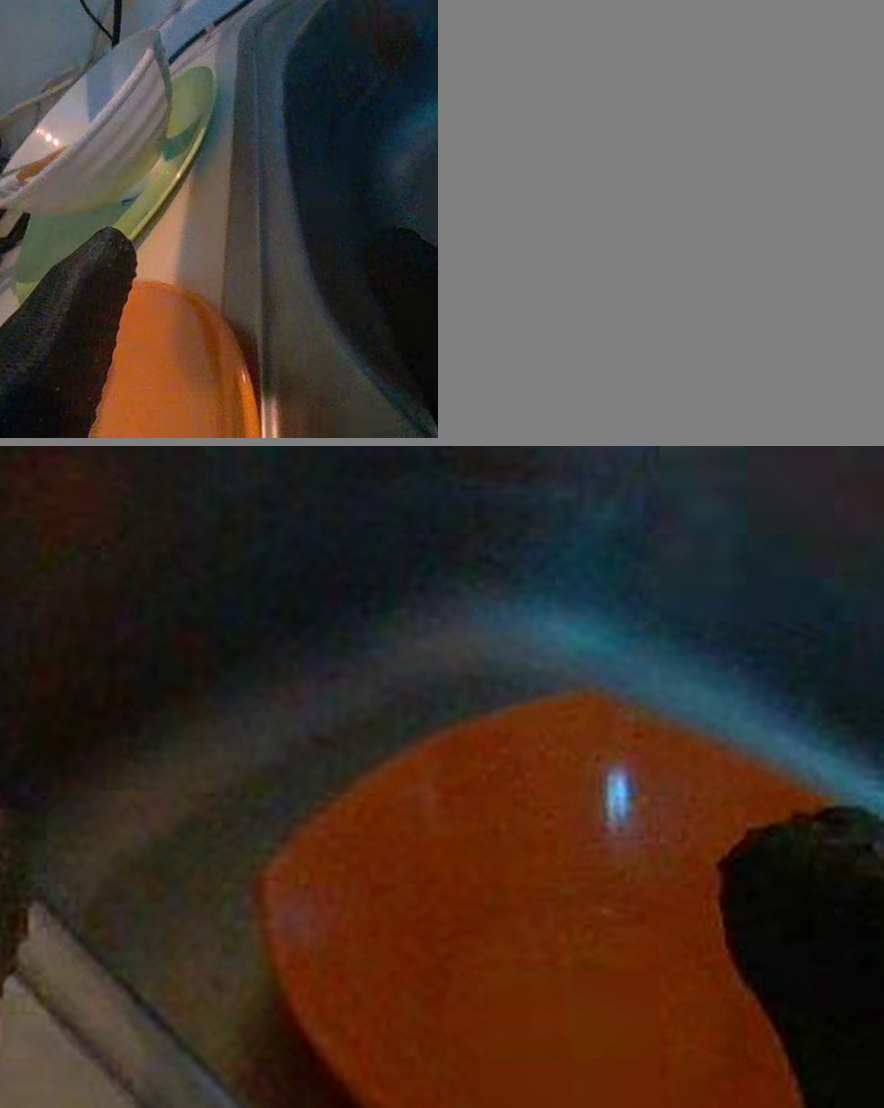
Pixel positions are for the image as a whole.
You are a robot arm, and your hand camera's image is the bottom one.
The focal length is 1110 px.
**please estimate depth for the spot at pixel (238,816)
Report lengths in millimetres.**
Roughly 406 millimetres from the viewpoint.

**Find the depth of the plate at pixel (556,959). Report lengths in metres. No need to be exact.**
That's 0.37 metres.

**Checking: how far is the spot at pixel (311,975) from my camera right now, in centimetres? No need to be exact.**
Somewhere near 32 centimetres.

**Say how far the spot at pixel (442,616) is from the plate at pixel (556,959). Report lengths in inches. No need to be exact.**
Estimated: 7 inches.

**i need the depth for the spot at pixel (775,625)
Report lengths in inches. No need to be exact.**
Approximately 17 inches.

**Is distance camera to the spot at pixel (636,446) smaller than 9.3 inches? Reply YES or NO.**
NO

